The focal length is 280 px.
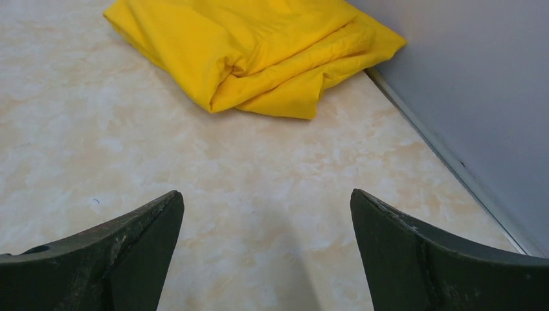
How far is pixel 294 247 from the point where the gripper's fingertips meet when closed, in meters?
0.084

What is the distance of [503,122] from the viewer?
0.285m

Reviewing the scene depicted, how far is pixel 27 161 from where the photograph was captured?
23.4 centimetres

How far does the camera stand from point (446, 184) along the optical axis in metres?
0.263

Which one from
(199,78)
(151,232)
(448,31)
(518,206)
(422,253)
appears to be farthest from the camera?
(448,31)

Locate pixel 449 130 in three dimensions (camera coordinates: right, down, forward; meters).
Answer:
(0.219, -0.033, 0.347)

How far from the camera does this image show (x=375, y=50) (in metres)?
0.343

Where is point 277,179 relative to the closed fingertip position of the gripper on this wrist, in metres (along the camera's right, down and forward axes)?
(0.006, -0.001, 0.100)

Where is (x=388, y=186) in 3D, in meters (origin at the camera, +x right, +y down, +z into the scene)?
(0.105, 0.027, 0.256)

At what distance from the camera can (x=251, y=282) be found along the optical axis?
197 mm

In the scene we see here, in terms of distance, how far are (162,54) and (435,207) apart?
296 millimetres

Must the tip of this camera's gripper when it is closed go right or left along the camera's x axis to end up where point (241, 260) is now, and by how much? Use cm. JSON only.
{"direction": "left", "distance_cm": 2.1}

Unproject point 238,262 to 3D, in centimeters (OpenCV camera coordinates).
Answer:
(-2.7, 7.7, 20.5)

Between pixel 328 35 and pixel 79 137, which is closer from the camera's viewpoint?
pixel 79 137

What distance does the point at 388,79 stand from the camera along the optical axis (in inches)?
16.68

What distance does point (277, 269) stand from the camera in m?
0.204

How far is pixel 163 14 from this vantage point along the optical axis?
0.291 metres

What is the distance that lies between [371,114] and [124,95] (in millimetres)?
266

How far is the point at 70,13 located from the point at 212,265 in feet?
1.270

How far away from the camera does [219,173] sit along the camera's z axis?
24.6 centimetres

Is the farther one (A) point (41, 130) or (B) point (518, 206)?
(B) point (518, 206)

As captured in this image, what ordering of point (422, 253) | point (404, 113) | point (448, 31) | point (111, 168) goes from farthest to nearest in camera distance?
point (404, 113)
point (448, 31)
point (111, 168)
point (422, 253)

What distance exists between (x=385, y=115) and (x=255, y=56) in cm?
15.7

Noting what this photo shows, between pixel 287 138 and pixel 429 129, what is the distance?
22.0 centimetres

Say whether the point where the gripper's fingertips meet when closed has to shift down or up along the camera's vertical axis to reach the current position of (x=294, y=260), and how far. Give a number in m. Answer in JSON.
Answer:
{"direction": "down", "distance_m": 0.057}

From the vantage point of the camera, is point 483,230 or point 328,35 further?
point 328,35

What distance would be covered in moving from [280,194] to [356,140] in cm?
10.3
